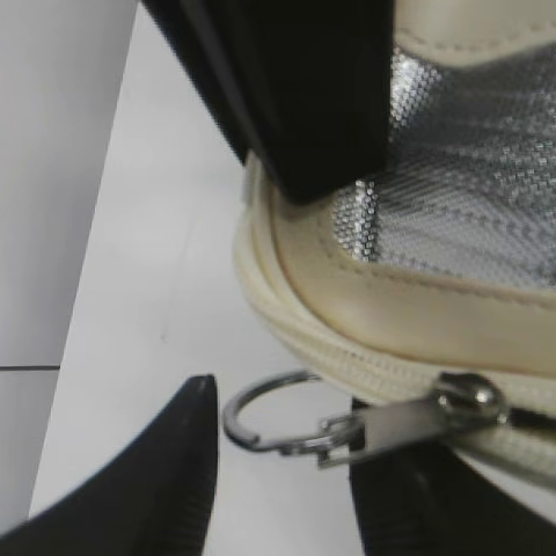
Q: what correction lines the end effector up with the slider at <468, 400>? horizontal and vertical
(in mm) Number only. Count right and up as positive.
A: 28, 24
